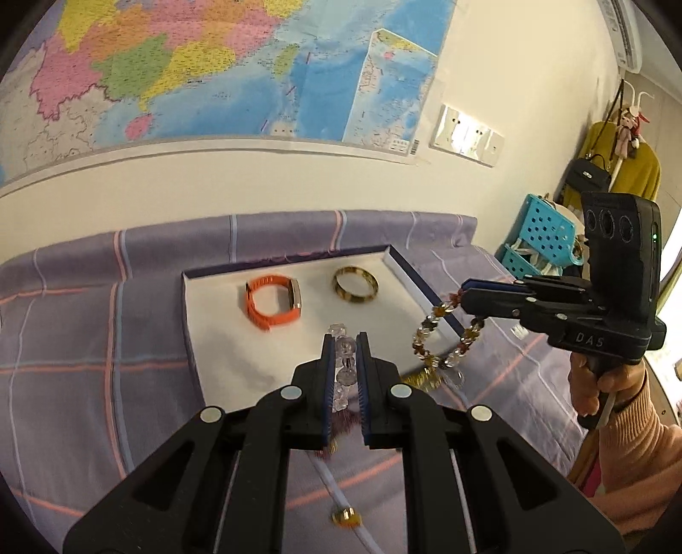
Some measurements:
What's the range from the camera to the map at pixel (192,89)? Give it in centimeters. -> ~20.4 cm
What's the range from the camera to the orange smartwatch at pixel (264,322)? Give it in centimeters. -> ~25.7 cm
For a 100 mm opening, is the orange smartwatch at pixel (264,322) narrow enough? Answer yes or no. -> Yes
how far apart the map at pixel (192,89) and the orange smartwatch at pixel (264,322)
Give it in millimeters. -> ~278 mm
